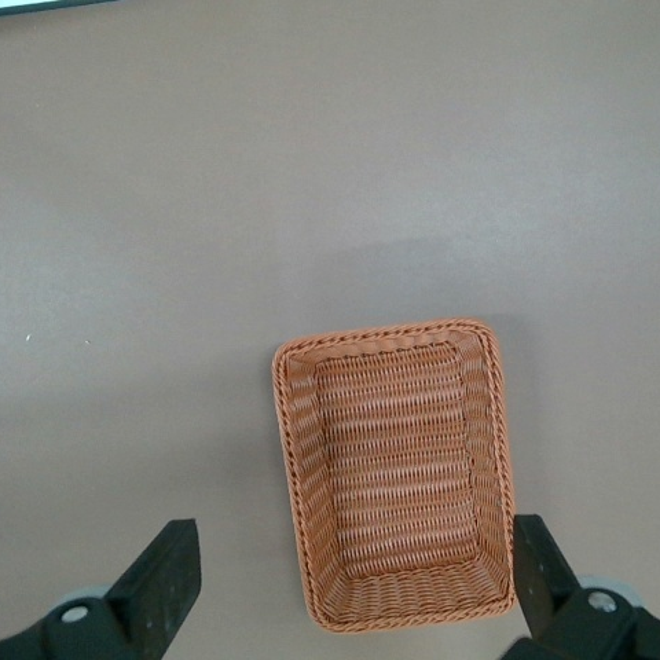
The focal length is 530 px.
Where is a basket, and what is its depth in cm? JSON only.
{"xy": [391, 413], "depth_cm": 63.5}
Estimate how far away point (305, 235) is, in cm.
61.7
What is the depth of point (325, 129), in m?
0.604
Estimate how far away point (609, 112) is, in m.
0.597
